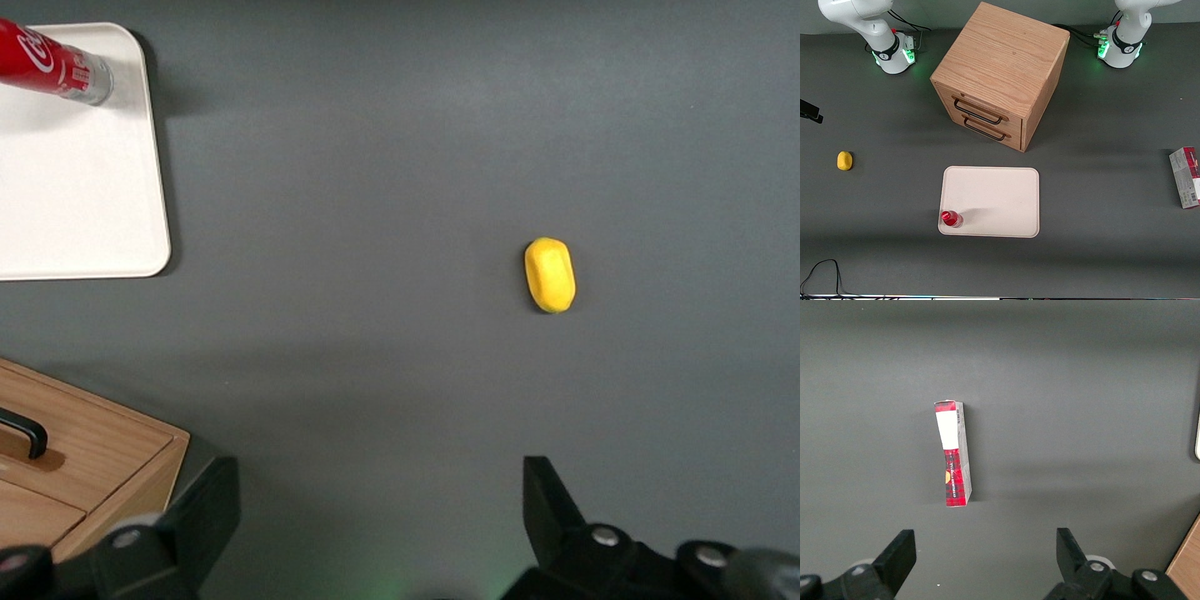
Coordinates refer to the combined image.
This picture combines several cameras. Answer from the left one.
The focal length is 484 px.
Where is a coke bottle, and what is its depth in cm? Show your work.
Pixel: (49, 66)
Edges: (40, 92), (60, 43)
Span in the image = √((60 − 40)² + (92 − 43)²) = 53 px
Real span ≈ 4.9 cm
Depth = focal length × real span / span in the image = 484 × 4.9 / 53 = 44.7 cm
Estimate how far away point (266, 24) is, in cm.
50.1
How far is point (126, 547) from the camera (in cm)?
9.4
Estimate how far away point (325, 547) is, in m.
0.627
